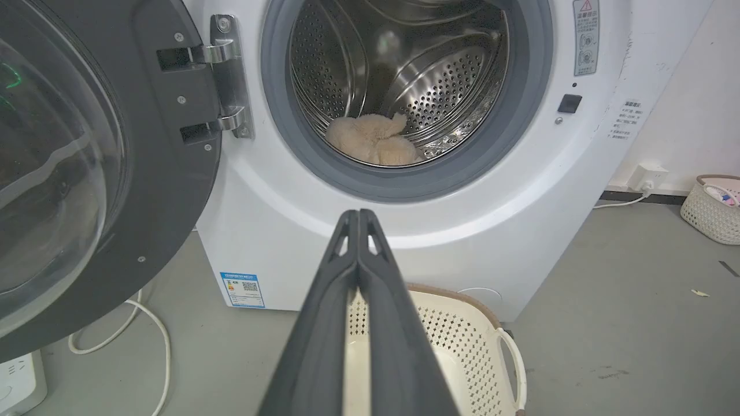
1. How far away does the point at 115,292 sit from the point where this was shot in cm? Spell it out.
Thirty-two centimetres.
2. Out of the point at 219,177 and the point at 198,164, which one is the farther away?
The point at 219,177.
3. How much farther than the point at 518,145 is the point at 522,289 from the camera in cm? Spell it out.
Fourteen centimetres.
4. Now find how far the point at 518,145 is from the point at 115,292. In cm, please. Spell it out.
Fifty-three centimetres.
